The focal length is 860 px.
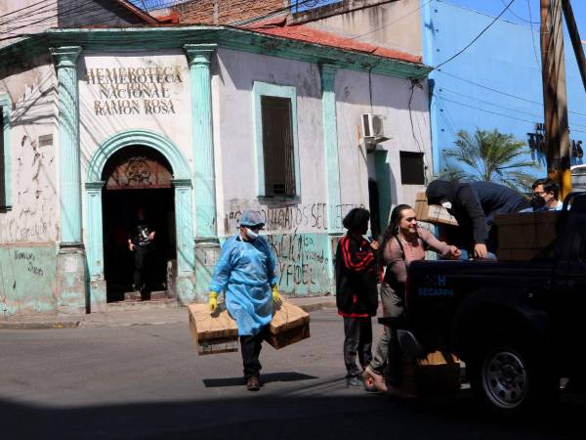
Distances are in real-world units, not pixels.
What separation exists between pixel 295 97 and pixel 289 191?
214 cm

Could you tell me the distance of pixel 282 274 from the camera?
18.9 m

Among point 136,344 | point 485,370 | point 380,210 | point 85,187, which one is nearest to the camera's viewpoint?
point 485,370

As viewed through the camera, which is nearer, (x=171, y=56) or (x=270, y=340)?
(x=270, y=340)

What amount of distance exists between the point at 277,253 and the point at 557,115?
7902 mm

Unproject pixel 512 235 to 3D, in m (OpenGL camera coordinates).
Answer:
(1.75, -0.12, -6.91)

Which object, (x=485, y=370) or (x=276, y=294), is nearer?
(x=485, y=370)

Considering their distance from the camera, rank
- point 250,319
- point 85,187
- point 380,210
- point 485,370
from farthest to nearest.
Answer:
point 380,210, point 85,187, point 250,319, point 485,370

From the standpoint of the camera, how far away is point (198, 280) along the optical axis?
1755cm

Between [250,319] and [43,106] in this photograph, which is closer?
[250,319]

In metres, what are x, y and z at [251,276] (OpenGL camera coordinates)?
(-0.40, -0.55, -8.39)

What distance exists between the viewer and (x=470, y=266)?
22.8 feet

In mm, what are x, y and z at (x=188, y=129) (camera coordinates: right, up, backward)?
(-2140, 1859, -17781)

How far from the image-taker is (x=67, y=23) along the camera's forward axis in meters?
20.6

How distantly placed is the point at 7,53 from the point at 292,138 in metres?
6.37

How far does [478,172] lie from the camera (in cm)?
2411

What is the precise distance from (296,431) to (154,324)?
926 cm

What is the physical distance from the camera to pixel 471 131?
957 inches

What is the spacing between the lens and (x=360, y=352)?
8.33 meters

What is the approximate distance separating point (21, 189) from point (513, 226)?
539 inches

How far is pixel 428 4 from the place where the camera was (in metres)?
23.3

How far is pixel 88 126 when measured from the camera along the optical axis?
57.2 feet

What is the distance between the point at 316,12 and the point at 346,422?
1959 centimetres
